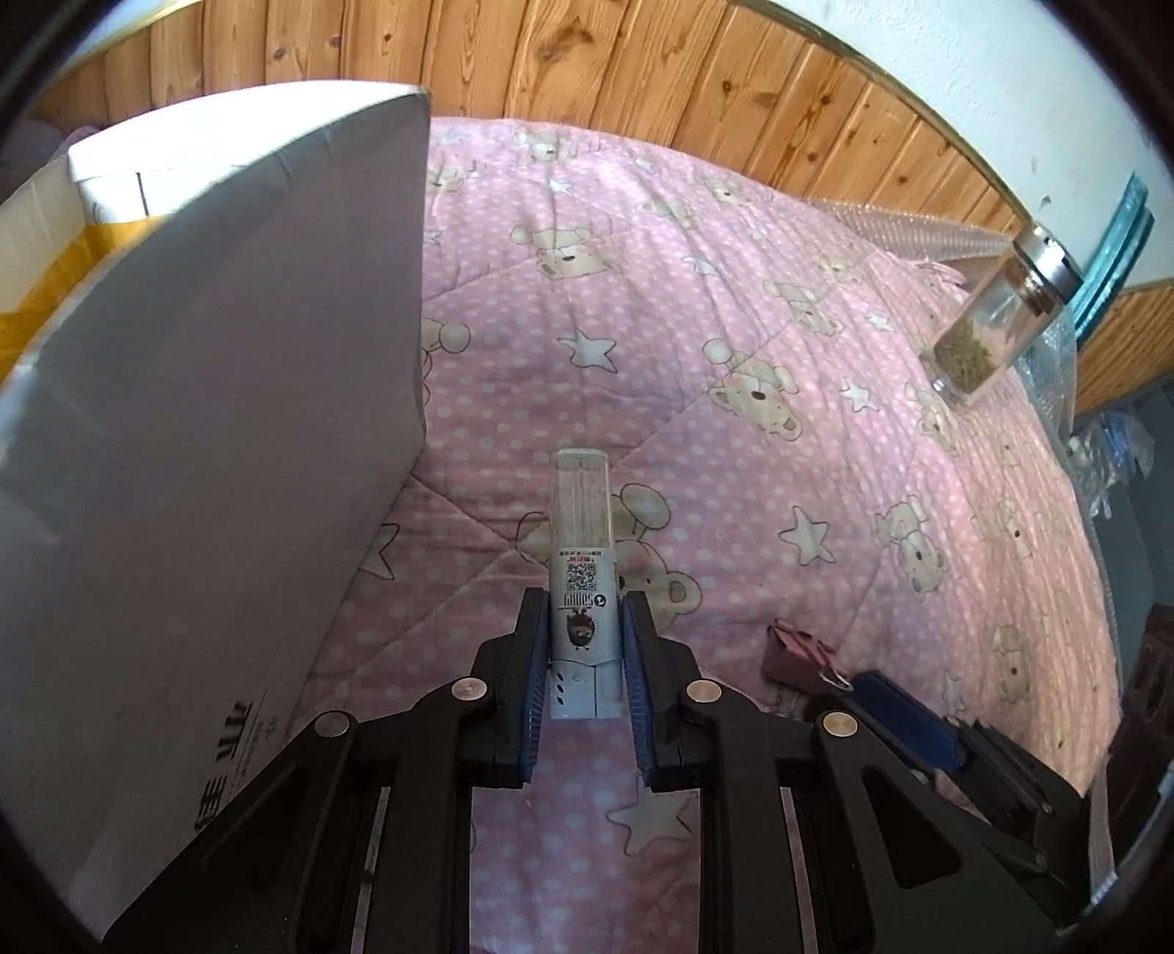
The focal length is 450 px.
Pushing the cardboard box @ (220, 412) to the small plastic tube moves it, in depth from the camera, farther
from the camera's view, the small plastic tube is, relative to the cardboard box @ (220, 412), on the right.
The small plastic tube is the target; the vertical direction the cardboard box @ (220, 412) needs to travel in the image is down.
